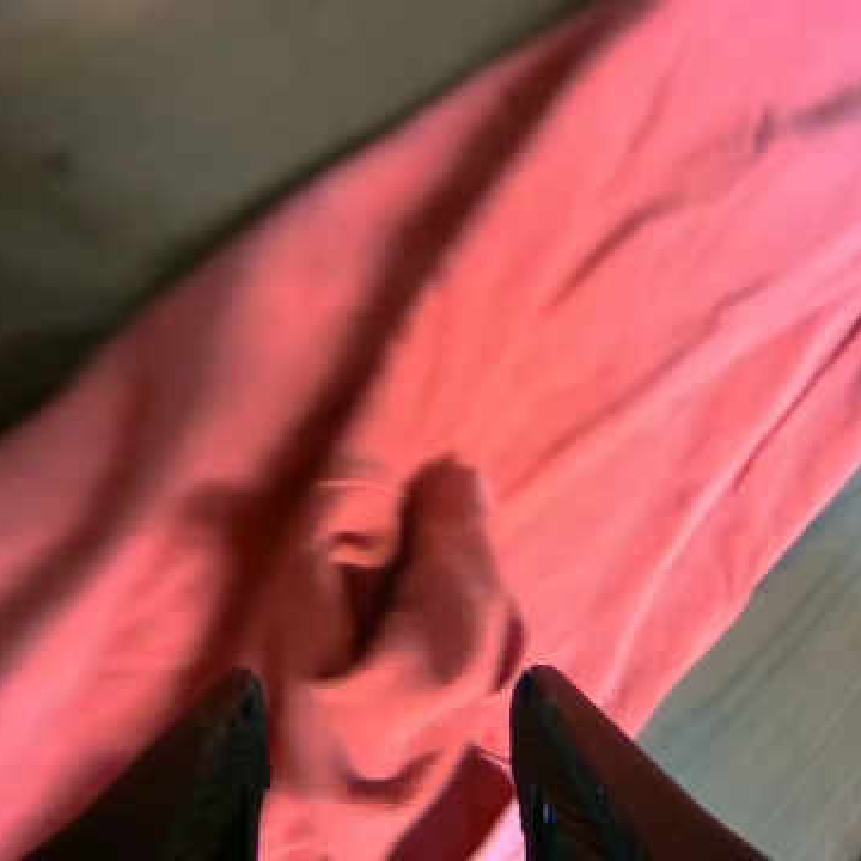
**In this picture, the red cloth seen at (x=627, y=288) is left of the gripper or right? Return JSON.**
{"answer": "right"}

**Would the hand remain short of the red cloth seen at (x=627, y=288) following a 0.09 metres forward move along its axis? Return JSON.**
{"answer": true}

